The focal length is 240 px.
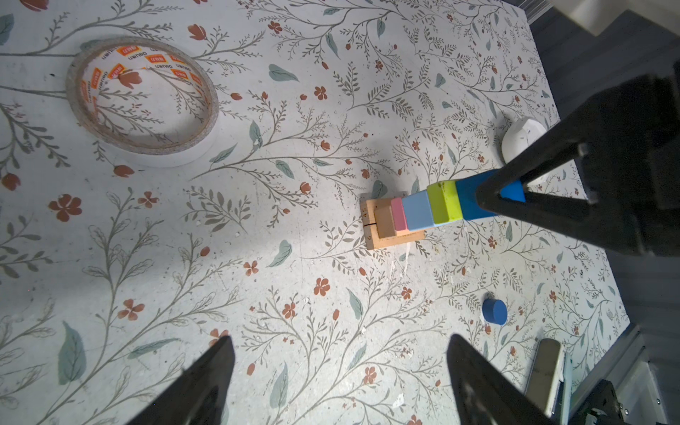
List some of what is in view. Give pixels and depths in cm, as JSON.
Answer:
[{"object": "tan bars", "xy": [383, 224], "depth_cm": 24.8}, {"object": "stapler", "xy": [544, 371], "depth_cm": 33.0}]

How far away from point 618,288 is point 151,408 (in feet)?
2.721

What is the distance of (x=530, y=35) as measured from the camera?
566 millimetres

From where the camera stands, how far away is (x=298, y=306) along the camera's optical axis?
221mm

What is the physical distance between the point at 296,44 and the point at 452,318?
359 millimetres

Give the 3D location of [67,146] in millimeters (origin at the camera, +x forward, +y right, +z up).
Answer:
(171, -196, 45)

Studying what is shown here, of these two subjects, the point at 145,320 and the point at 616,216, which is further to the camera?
the point at 145,320

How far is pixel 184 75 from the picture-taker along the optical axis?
8.18 inches

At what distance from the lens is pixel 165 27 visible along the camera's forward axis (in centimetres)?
21.5

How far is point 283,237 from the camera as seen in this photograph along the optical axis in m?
0.226

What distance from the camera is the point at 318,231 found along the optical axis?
243mm

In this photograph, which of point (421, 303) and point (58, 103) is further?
point (421, 303)

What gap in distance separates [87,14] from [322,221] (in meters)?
0.248

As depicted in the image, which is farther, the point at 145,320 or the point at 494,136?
the point at 494,136

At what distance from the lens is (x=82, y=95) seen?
16.3cm

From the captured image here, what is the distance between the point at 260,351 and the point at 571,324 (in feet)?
1.697

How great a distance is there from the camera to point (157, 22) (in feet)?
0.700

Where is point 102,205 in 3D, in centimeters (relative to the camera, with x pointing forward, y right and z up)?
(17.4, -17.3, 0.5)
